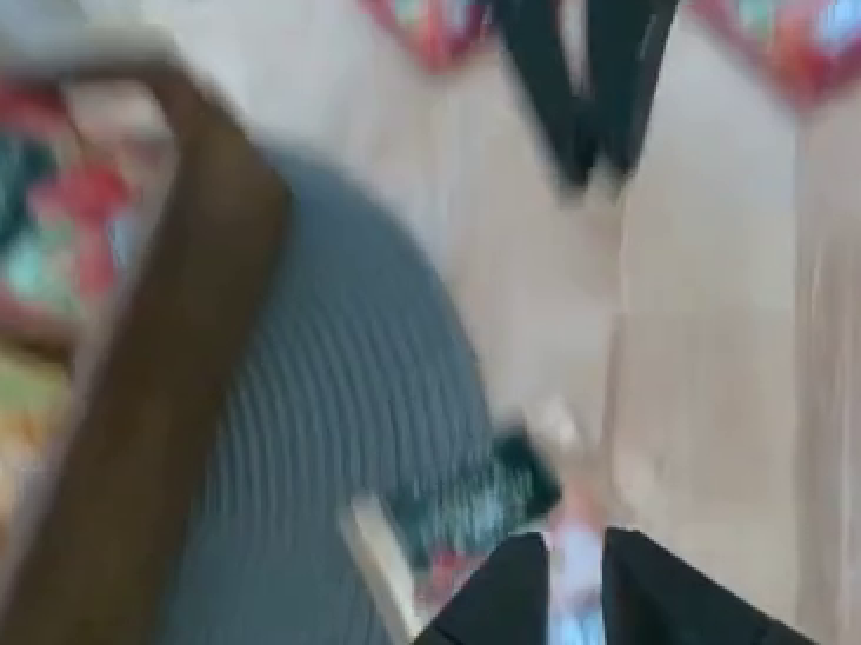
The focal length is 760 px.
**How far must the jaws travel forward to reach the level of the red packet at (815, 31)?**
0.153 metres

**How far vertically does the red packet at (815, 31) sit from the gripper's forward line, in the gripper's own frame?**
0.086 metres up

**Sideways distance, fingertips to the red packet at (815, 31)?**
0.084 metres right

